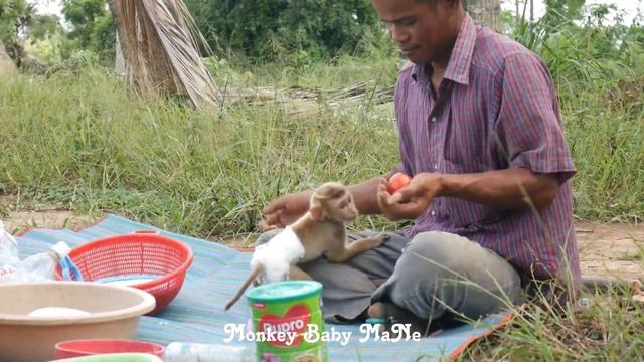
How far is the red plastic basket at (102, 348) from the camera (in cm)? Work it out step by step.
Edge pixels: (55, 349), (164, 348)
Actual size ≈ 30.8 cm
Size in the image = √((164 − 55)² + (349 − 348)²) = 109 px
Focal length ≈ 880 px
Depth = focal length × actual size / size in the image = 880 × 30.8 / 109 = 248.7 cm
